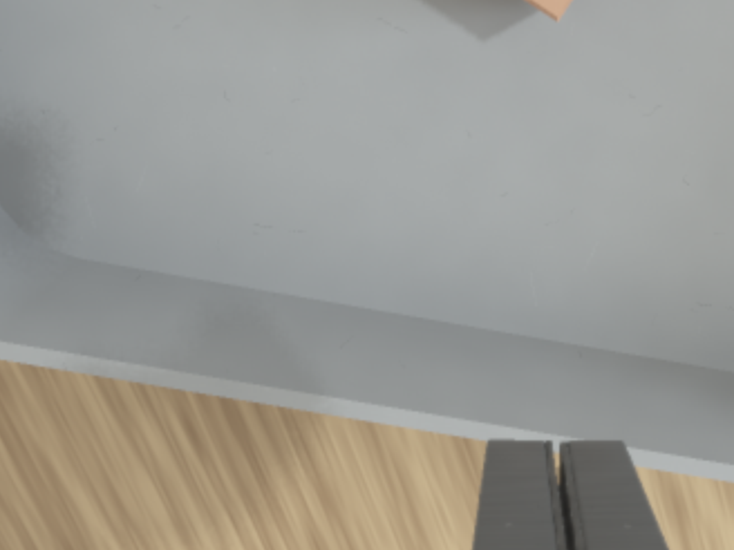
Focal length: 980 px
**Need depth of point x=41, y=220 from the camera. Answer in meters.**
0.279 m

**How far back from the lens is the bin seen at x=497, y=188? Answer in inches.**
10.2 in

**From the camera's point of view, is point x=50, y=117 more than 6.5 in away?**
yes

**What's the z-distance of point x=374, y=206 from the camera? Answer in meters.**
0.266 m

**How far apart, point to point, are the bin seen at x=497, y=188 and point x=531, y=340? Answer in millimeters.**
45 mm

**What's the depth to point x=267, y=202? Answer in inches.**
10.6 in

